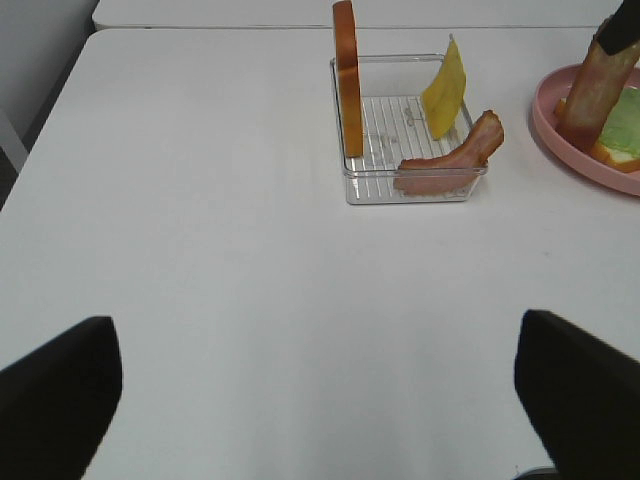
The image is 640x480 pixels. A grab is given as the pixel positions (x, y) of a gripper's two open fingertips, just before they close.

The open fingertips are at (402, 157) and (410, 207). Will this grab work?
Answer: Yes

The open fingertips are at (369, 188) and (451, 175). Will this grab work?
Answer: No

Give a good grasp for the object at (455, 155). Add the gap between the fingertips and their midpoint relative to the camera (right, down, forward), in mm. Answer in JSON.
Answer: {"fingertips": [[410, 156], [445, 210]], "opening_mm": 77, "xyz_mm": [107, -36, 484]}

